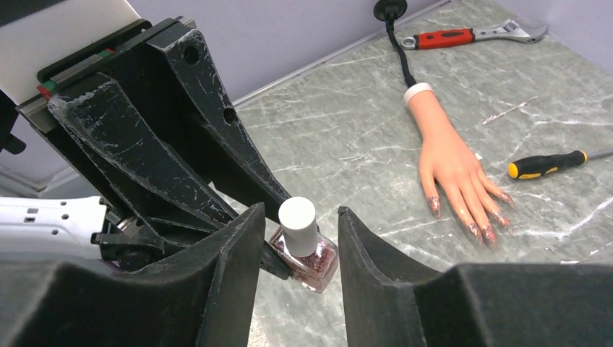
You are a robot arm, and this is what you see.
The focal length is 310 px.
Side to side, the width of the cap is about 15 mm.
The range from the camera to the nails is 400 mm.
